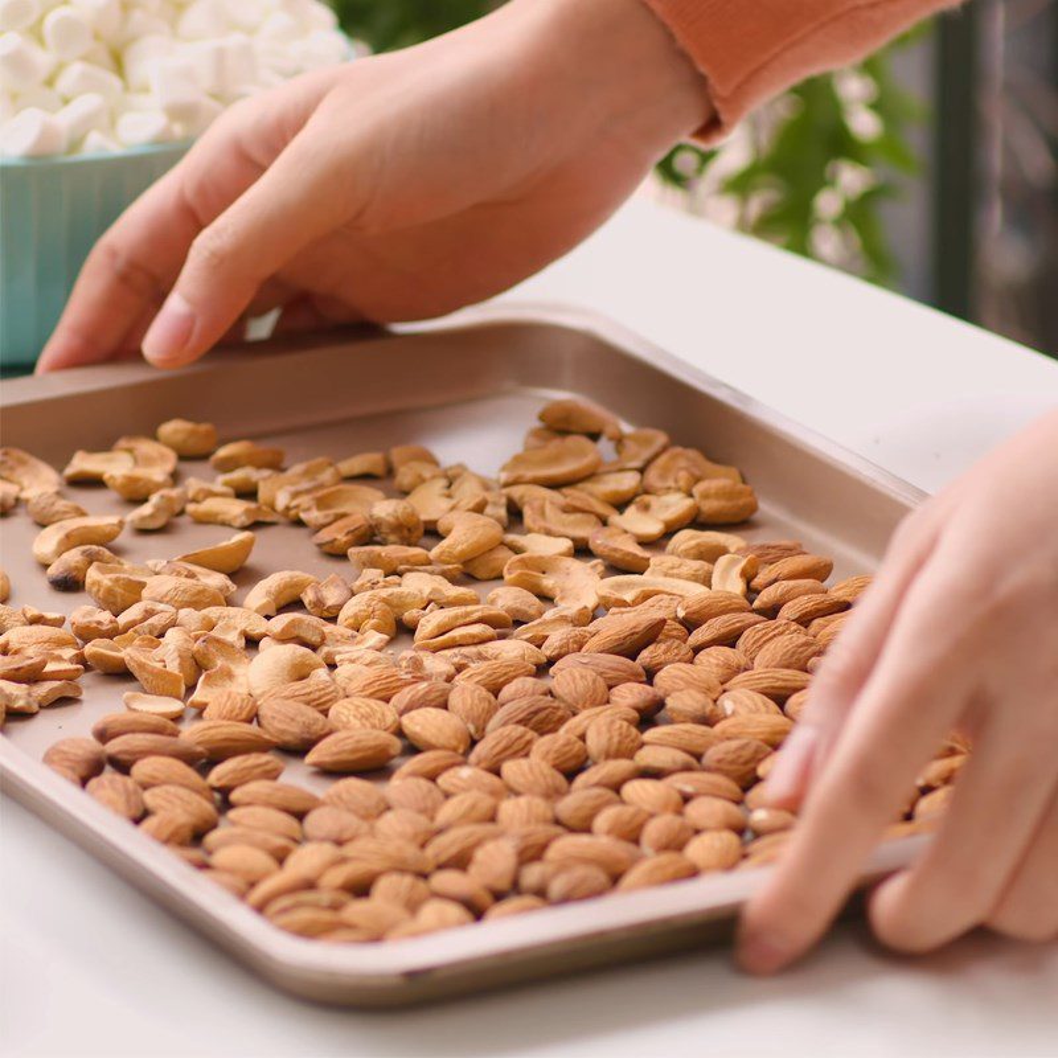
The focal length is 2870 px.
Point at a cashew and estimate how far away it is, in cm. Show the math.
Pixel: (643, 589)
Edge pixels: (599, 593), (706, 589)
Apparent span = √((706 - 599)² + (593 - 589)²) = 107 px
Actual span ≈ 2.5 cm
Depth = focal length × actual span / apparent span = 2870 × 2.5 / 107 = 67.1 cm
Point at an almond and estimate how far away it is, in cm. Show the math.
Pixel: (353, 751)
Edge pixels: (306, 757), (400, 745)
Apparent span = √((400 - 306)² + (757 - 745)²) = 95 px
Actual span ≈ 1.9 cm
Depth = focal length × actual span / apparent span = 2870 × 1.9 / 95 = 57.4 cm
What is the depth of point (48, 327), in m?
0.835
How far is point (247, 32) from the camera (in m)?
0.869
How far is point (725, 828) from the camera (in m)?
0.556
